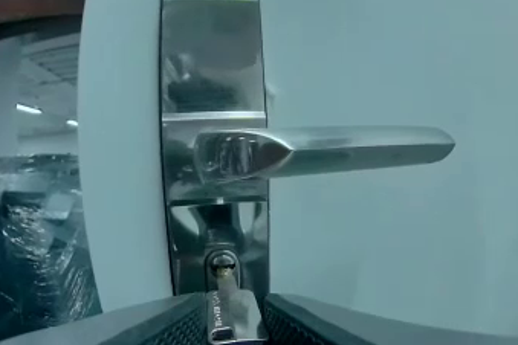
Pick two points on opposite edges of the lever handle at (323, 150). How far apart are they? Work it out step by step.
Actual span ~ 1.8 cm
Edges: (321, 126), (325, 174)
Span in pixels = sqrt((325 - 321)**2 + (174 - 126)**2) = 48 px
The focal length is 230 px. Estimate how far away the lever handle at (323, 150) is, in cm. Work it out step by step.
Distance = focal length * actual span / span in pixels = 230 * 1.8 / 48 = 8.6 cm
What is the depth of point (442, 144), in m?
0.091
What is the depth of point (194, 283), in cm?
14.1
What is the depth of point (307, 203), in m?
0.155
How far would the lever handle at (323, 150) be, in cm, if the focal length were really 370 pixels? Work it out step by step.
Distance = focal length * actual span / span in pixels = 370 * 1.8 / 48 = 13.9 cm
